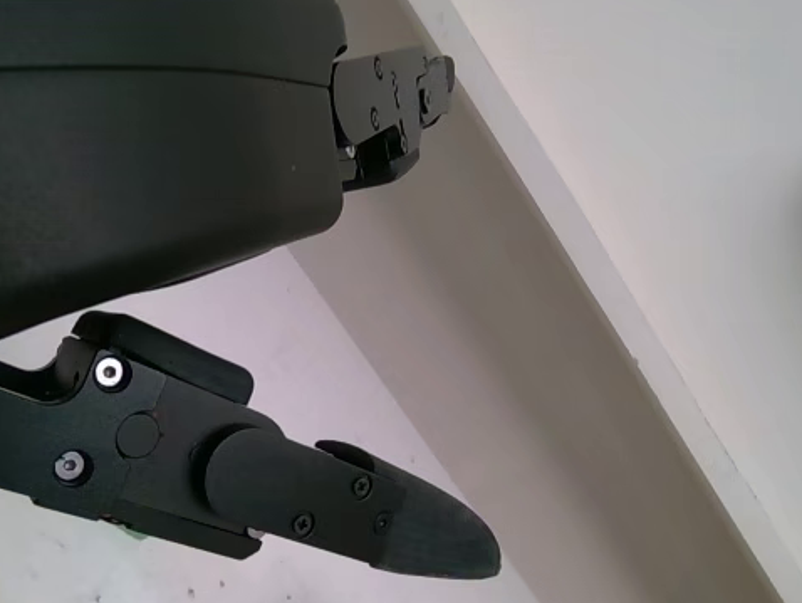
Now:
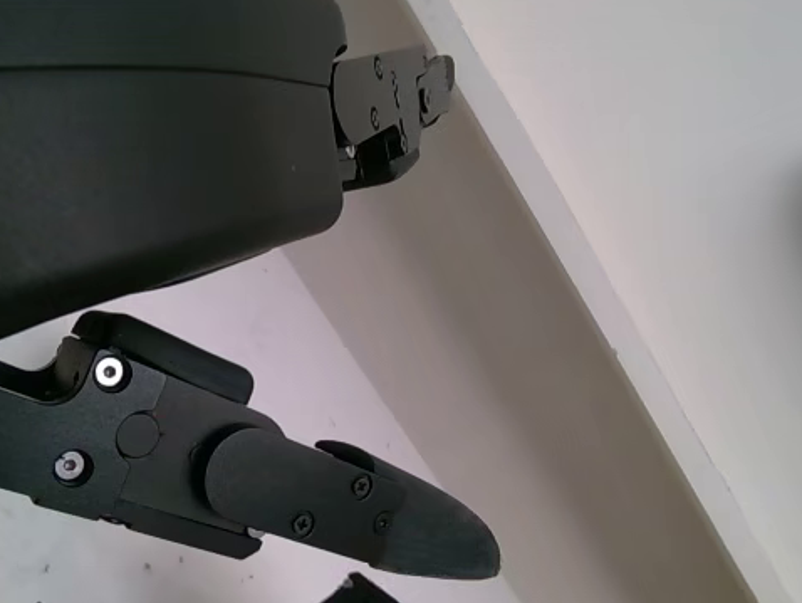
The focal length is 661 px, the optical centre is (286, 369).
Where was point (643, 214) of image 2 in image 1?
[660, 226]
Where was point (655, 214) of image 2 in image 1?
[671, 226]
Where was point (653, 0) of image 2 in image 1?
[662, 18]
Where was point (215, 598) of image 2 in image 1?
out of view
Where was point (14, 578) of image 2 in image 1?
out of view
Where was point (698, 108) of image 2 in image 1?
[711, 121]
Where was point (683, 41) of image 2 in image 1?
[694, 56]
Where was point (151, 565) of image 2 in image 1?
[194, 590]
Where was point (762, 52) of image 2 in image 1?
[772, 65]
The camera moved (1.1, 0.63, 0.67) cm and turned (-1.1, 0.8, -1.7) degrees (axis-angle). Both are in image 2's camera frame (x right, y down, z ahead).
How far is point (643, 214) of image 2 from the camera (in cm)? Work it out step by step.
Same point in image 1: (660, 226)
Lens distortion: small
With the camera's turn undone = (660, 226) rotated by (1.1, -0.8, 1.7) degrees = (654, 225)
Disparity in x = 654 - 643 = 11 px
Pixels from centre = 654 - 286 = 368 px
Depth = (focal length * move right - pixels from centre * move ahead) / disparity = (661 * 1.1 - 368 * 0.67) / 11 = (727.1 - 246.56) / 11 = 480.54 / 11 = 43.7 cm
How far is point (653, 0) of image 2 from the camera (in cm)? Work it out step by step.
Same point in image 1: (662, 18)
Lens distortion: small
With the camera's turn undone = (662, 18) rotated by (1.1, -0.8, 1.7) degrees = (664, 16)
Disparity in y = 16 - 0 = 16 px
Pixels from centre = 16 - 369 = -353 px
Depth = (focal length * move down - pixels from centre * move ahead) / disparity = (661 * 0.63 - (-353) * 0.67) / 16 = (416.43 - (-236.51)) / 16 = 652.94 / 16 = 40.8 cm
